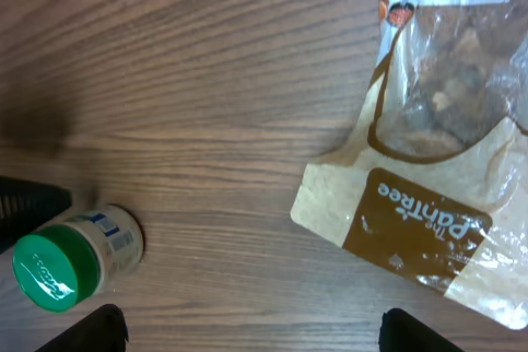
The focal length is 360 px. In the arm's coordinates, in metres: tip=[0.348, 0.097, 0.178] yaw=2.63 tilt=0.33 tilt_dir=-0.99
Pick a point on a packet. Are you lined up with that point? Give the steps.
Packet: pixel (450, 195)
Going straight down, the gripper lands at: (329, 187)
Offset right in the picture ≈ 0.068 m
Offset up in the picture ≈ 0.007 m (measured parallel to the ground, though from here the point appears below the landing spot)
Picture right, in the arm's axes = (cos(yaw), sin(yaw)) = (cos(2.63), sin(2.63)) = (-0.872, 0.490)
Picture up, in the arm's axes = (-sin(yaw), cos(yaw)) = (-0.490, -0.872)
Move = offset right × picture right + offset up × picture up = 0.068 × (-0.872, 0.490) + 0.007 × (-0.490, -0.872) = (-0.063, 0.027) m
New position = tip + move = (0.348, 0.097) + (-0.063, 0.027) = (0.285, 0.124) m
Distance to move = √((-0.063)² + 0.027²) = 0.069 m
Lined up (within 0.02 m)? 0.069 ≥ 0.02, so no
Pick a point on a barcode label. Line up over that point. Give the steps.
Barcode label: pixel (122, 239)
Going straight down, the gripper lands at: (329, 187)
Offset right in the picture ≈ -0.176 m
Offset up in the picture ≈ -0.064 m
Picture right, in the arm's axes = (cos(yaw), sin(yaw)) = (cos(2.63), sin(2.63)) = (-0.872, 0.490)
Picture up, in the arm's axes = (-sin(yaw), cos(yaw)) = (-0.490, -0.872)
Move = offset right × picture right + offset up × picture up = -0.176 × (-0.872, 0.490) + (-0.064) × (-0.490, -0.872) = (0.185, -0.030) m
New position = tip + move = (0.348, 0.097) + (0.185, -0.030) = (0.533, 0.067) m
Distance to move = √(0.185² + (-0.030)²) = 0.187 m
Lined up before the move (within 0.02 m)? 0.187 ≥ 0.02, so no
